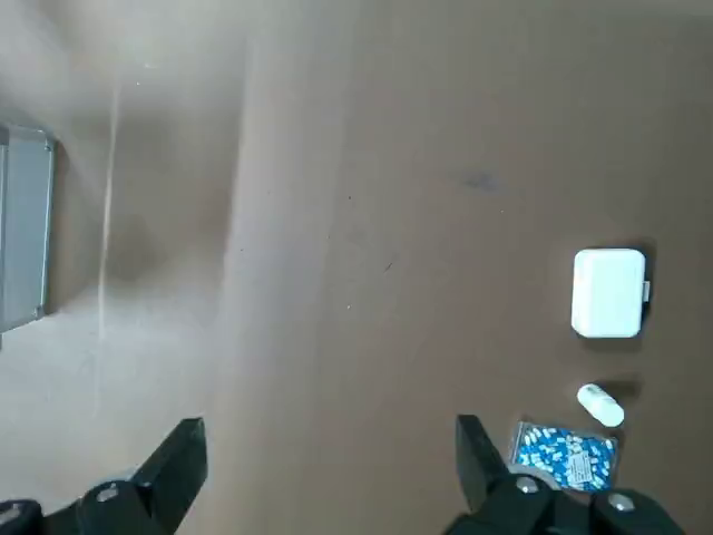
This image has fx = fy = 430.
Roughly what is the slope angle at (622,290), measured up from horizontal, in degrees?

1°.

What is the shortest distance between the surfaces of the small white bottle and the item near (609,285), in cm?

7.5 cm.

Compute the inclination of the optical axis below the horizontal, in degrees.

81°.

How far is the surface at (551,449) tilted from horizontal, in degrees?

8°.

